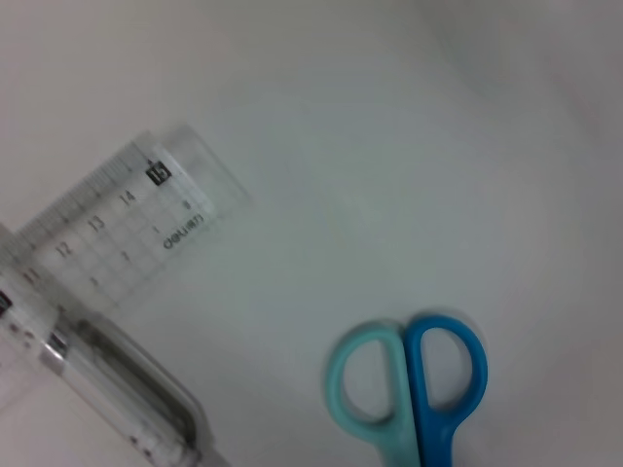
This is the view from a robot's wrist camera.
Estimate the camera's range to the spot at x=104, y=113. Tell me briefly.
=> Around 16.6 centimetres.
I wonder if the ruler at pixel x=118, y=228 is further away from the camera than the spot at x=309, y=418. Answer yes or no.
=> no
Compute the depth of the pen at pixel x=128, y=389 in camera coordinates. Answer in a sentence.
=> I'd say 15.8 centimetres.
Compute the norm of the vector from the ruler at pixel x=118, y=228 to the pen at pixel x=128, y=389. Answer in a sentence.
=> That's roughly 4.3 centimetres.
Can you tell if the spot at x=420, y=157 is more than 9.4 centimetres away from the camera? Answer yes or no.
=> yes
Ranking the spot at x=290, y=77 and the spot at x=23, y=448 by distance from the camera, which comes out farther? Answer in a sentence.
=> The spot at x=290, y=77 is deeper.
